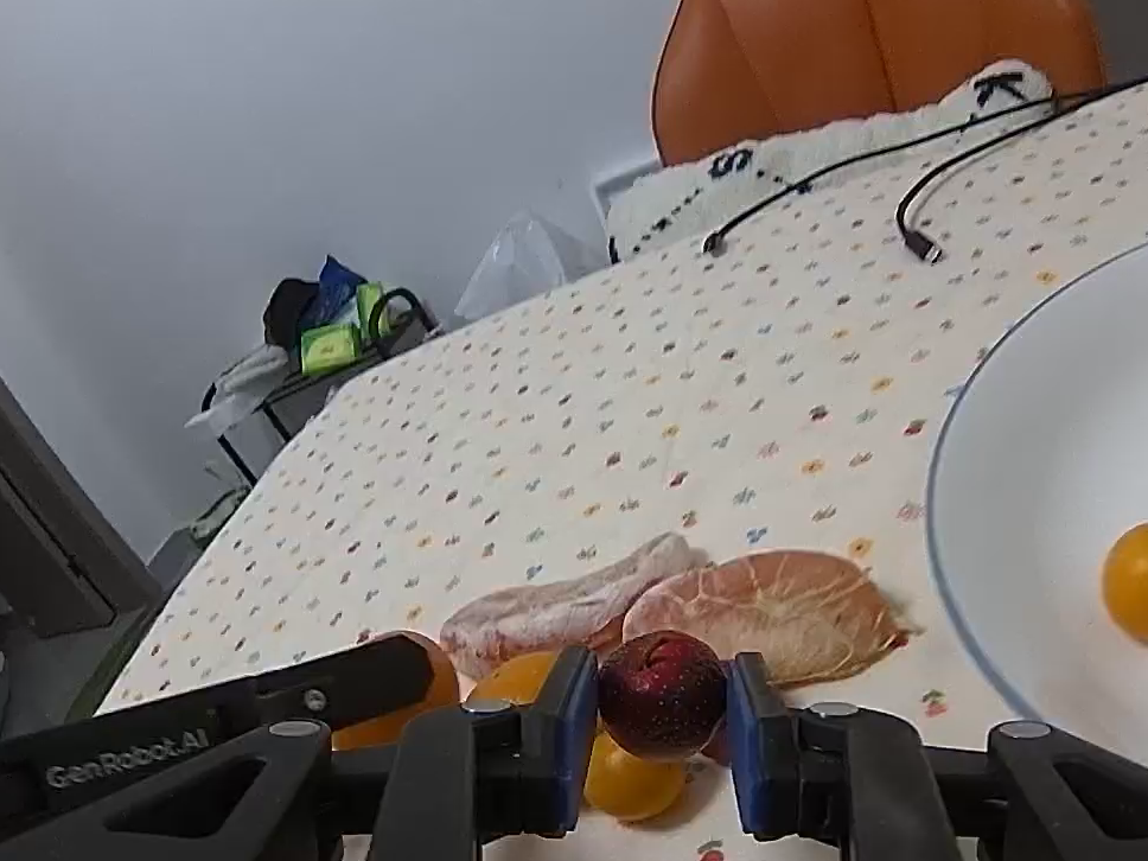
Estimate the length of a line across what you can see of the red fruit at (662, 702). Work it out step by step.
Physical size ≈ 2.0 cm
Endpoints: (662, 631), (662, 759)
Apparent size = 759 − 631 = 128 px
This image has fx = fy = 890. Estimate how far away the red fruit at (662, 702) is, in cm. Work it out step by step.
Distance from the camera = focal length × physical size ÷ apparent size = 890 × 2.0 ÷ 128 = 13.9 cm
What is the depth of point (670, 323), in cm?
44.7
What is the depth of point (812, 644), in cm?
21.7
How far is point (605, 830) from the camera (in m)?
0.208
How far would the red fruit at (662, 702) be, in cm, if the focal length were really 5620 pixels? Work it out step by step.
Distance from the camera = focal length × physical size ÷ apparent size = 5620 × 2.0 ÷ 128 = 87.8 cm
